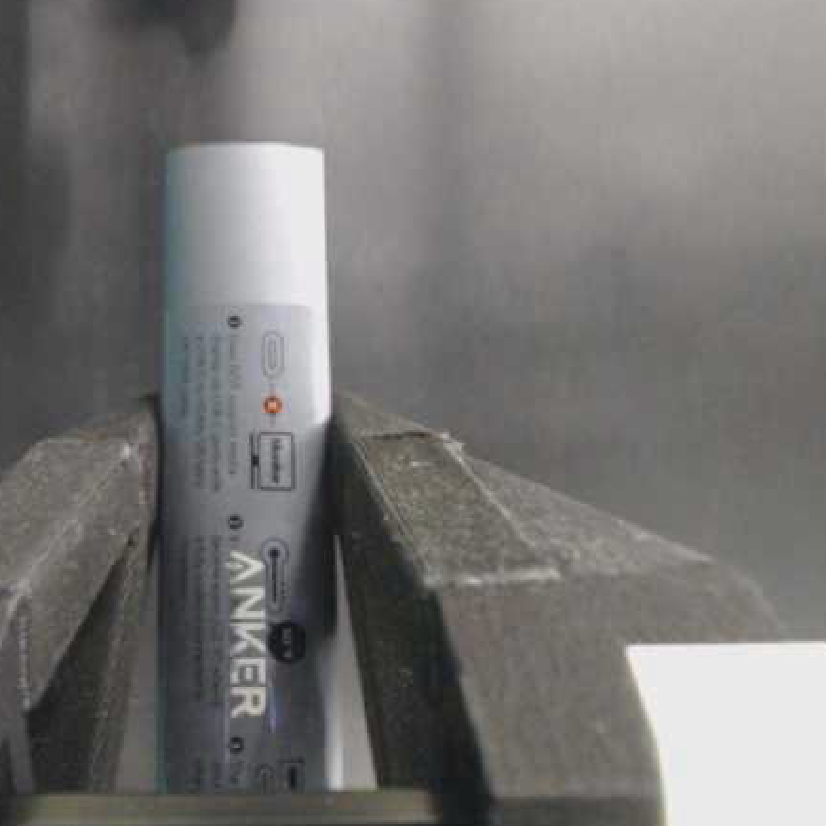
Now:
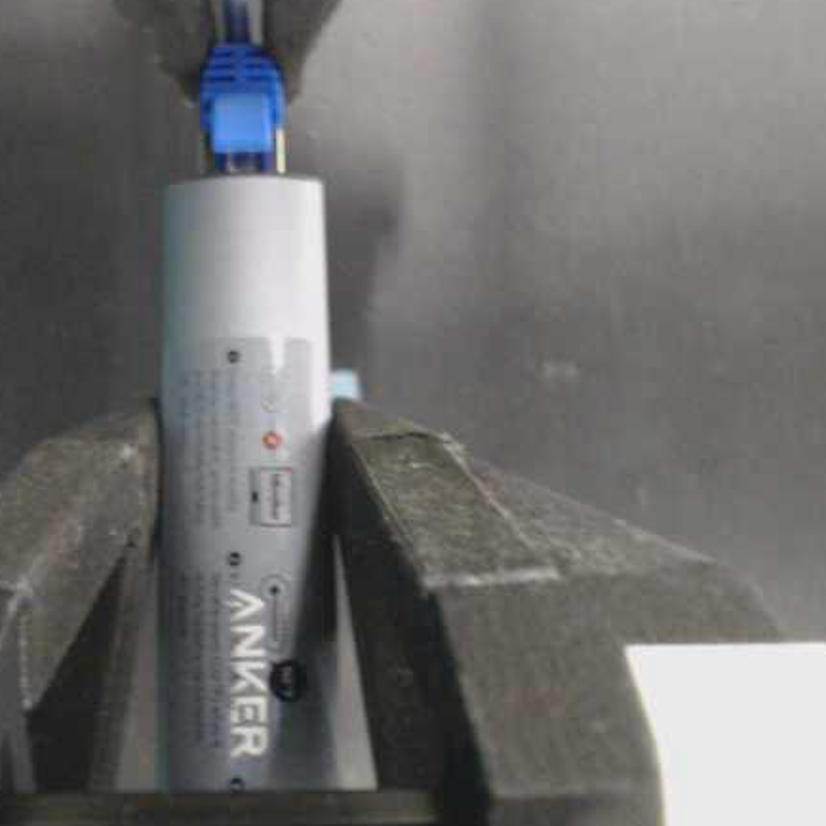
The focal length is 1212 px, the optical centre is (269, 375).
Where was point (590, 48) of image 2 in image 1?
out of view
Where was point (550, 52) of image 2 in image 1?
out of view
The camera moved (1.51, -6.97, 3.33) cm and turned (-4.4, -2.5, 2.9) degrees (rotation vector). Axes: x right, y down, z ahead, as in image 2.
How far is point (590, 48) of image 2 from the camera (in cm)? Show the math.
In image 1: out of view, so can't triangulate
Depth ≈ 19.7 cm
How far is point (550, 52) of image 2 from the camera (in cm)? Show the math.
In image 1: out of view, so can't triangulate
Depth ≈ 19.7 cm
